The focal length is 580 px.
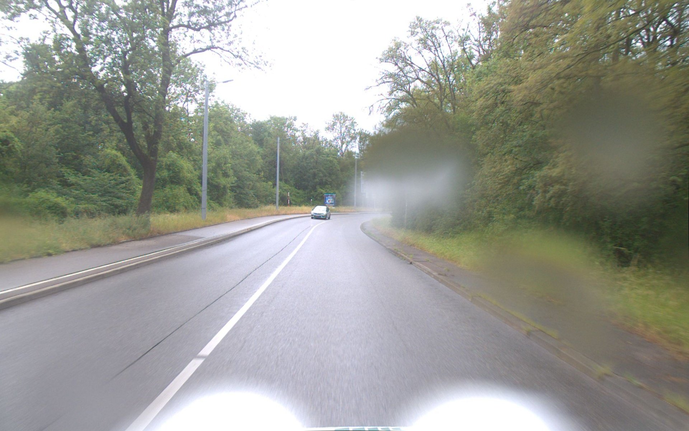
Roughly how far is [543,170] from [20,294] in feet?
45.7

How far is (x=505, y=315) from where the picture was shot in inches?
339

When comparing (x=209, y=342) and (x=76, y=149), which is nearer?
(x=209, y=342)

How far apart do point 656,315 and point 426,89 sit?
96.8ft

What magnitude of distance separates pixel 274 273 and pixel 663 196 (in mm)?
10595

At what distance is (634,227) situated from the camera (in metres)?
16.1

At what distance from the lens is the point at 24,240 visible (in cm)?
1585

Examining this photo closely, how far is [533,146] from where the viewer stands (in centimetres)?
1875

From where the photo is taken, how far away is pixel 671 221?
16.1m

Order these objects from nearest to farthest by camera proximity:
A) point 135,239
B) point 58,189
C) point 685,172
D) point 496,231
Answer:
point 685,172 < point 496,231 < point 135,239 < point 58,189

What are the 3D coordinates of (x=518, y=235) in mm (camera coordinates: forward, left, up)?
(17952, -5217, -704)

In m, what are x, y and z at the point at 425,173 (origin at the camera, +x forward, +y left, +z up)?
(28.70, -3.74, 1.82)

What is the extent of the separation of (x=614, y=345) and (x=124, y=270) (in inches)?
431

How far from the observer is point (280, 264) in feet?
54.7

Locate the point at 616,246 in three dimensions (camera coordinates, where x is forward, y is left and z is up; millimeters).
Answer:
(15968, -7345, -919)

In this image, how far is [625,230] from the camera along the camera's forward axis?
1612 centimetres

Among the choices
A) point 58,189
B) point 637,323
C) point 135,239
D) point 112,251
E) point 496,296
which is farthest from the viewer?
point 58,189

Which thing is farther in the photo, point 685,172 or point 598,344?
point 685,172

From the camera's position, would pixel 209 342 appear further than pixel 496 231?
No

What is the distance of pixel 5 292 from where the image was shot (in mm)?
9630

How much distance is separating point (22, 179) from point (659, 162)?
113ft

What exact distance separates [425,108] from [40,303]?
92.5 feet

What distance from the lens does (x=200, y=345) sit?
262 inches
